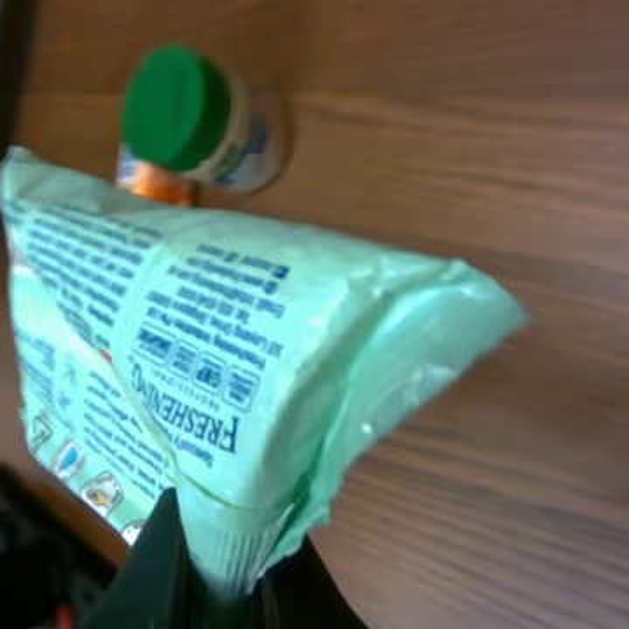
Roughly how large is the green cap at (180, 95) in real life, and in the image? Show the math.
Actual span ~ 6.0 cm
Endpoints: (157, 165), (195, 52)
Span in pixels = sqrt((195 - 157)**2 + (165 - 52)**2) = 119 px
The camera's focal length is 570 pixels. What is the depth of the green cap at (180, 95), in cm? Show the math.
Distance = focal length * actual span / span in pixels = 570 * 6.0 / 119 = 28.7 cm
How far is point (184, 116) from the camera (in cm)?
29.4
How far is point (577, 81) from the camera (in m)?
0.254
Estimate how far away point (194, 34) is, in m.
0.410
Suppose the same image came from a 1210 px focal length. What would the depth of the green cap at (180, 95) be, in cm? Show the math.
Distance = focal length * actual span / span in pixels = 1210 * 6.0 / 119 = 61.0 cm
